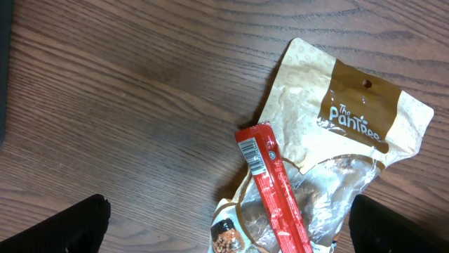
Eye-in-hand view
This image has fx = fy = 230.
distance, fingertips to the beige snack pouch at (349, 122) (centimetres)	15.0
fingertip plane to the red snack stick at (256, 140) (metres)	0.105
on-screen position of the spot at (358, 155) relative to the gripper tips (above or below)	above
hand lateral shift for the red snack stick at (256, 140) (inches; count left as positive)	-1.1
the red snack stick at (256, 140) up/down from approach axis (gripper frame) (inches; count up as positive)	-1.0
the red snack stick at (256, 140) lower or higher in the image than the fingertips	higher
